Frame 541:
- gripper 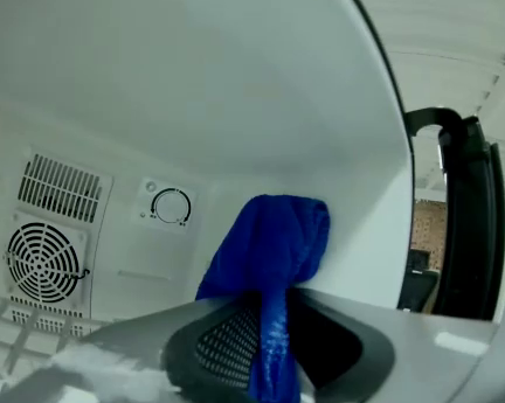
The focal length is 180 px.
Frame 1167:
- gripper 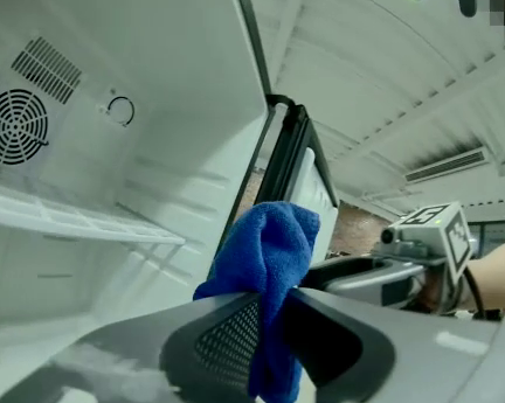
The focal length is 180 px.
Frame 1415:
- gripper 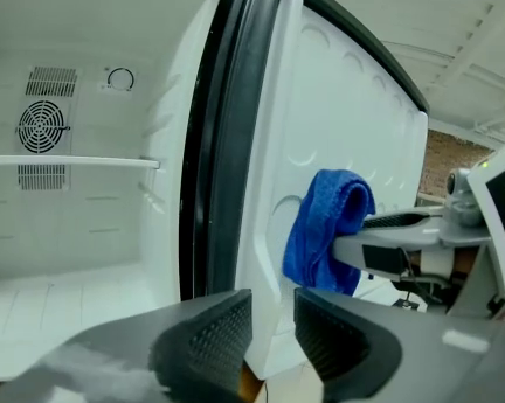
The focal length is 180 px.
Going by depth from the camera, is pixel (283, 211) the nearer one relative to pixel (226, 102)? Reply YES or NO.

NO

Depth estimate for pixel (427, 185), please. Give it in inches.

93.2in

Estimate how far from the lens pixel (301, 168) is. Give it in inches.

6.4in

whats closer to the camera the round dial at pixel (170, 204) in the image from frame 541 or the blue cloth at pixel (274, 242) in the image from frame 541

the blue cloth

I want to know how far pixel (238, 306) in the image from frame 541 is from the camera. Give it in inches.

3.3in

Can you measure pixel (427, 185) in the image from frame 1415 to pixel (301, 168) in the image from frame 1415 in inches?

151.9in

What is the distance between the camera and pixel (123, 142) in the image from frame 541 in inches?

6.0in

